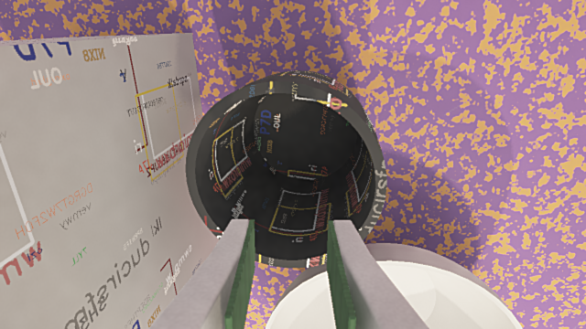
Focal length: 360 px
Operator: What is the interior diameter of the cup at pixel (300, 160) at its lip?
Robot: about 7.3 centimeters
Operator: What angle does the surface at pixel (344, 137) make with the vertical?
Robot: about 90 degrees
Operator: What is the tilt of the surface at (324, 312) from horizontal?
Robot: about 44 degrees
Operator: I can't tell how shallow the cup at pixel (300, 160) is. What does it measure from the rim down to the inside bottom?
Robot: about 7.4 centimeters
